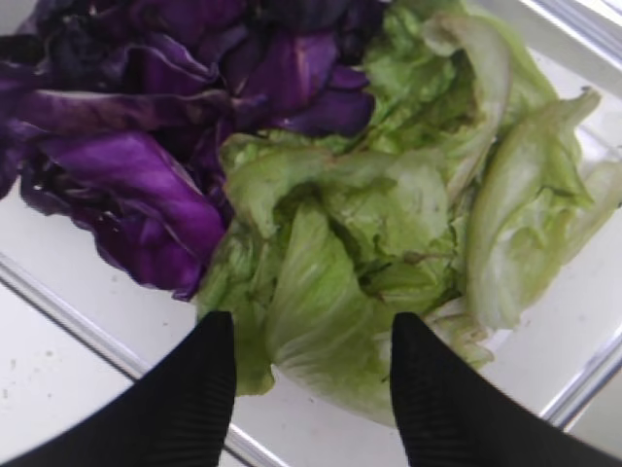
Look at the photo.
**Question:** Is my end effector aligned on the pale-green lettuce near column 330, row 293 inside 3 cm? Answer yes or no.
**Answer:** Yes

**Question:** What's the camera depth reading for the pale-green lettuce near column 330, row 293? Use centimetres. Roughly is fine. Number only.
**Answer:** 12

